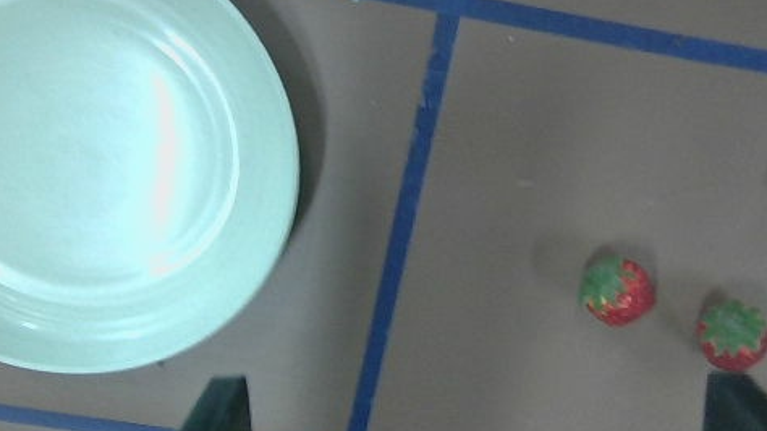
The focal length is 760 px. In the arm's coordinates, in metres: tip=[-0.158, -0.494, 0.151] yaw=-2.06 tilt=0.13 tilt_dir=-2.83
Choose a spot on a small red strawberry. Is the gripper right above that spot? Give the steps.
Small red strawberry: at (618, 292)
Spot straight below the gripper: (414, 172)
Gap right in the image ≈ 0.088 m
Gap up in the image ≈ -0.051 m
Image right, in the arm's axes = (cos(yaw), sin(yaw)) = (cos(-2.06), sin(-2.06)) = (-0.470, -0.883)
Image up, in the arm's axes = (-sin(yaw), cos(yaw)) = (0.883, -0.470)
Move = gap right × image right + gap up × image up = 0.088 × (-0.470, -0.883) + (-0.051) × (0.883, -0.470) = (-0.086, -0.054) m
Goal = tip + move = (-0.158, -0.494) + (-0.086, -0.054) = (-0.244, -0.548) m
Length of the move = √((-0.086)² + (-0.054)²) = 0.102 m
Lined up (within 0.02 m)? 0.102 ≥ 0.02, so no
